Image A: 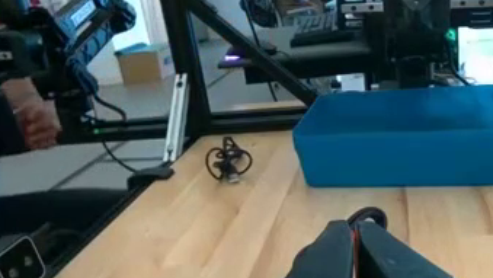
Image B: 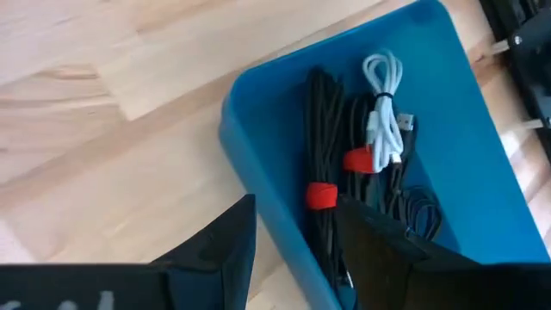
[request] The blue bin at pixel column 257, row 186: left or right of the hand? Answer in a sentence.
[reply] Pretty sure it's left.
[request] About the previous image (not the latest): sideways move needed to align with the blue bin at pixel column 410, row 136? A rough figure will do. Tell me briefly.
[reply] About 0.09 metres right.
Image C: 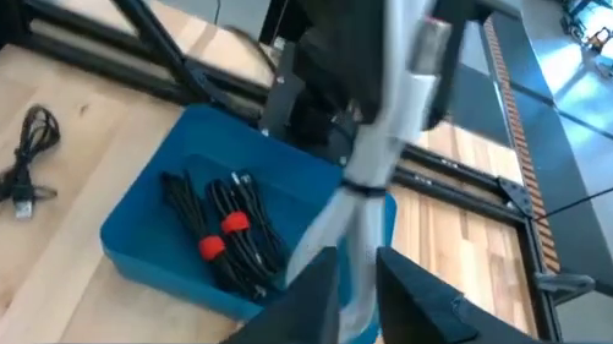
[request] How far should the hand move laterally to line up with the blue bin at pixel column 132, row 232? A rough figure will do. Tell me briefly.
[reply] Estimate: 0.20 metres left.
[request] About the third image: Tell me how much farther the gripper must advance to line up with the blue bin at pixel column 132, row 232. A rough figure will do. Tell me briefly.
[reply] About 0.25 metres.
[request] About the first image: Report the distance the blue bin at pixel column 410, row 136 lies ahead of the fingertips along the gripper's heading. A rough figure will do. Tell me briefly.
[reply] Around 0.37 metres forward.
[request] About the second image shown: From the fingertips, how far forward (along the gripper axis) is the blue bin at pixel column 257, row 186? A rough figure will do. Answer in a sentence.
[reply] The blue bin at pixel column 257, row 186 is 0.06 metres ahead.
